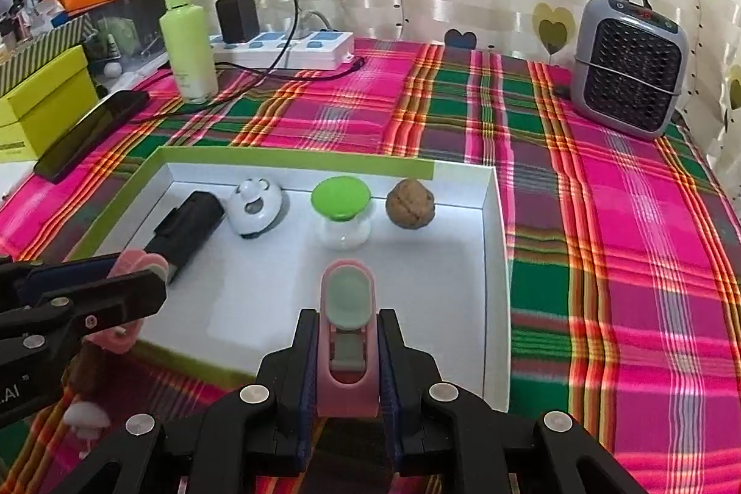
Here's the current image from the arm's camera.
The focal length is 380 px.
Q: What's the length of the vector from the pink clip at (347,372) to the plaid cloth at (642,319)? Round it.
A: 19 cm
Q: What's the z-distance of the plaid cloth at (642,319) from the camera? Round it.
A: 17 cm
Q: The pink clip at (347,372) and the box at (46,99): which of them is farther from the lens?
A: the box
